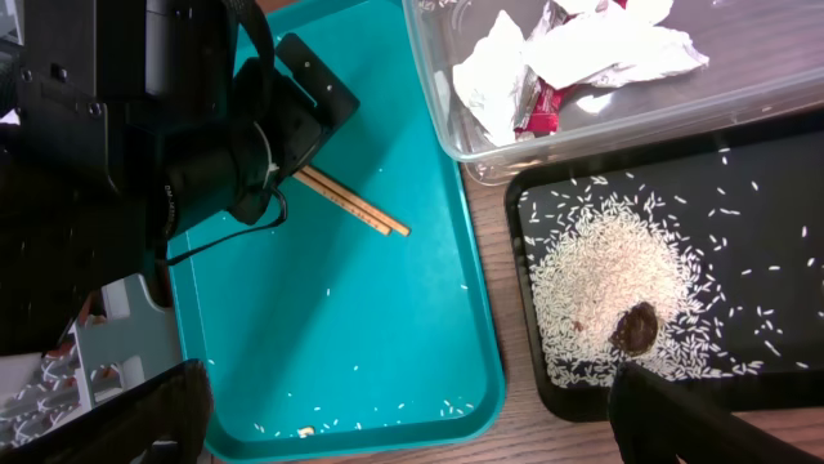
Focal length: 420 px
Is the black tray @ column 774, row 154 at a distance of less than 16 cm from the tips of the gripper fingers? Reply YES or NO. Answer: NO
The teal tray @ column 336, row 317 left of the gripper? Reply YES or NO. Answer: YES
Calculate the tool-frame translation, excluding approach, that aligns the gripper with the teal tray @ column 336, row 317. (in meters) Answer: left 0.068 and down 0.162
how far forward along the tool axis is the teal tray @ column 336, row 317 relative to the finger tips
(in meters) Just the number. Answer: 0.245
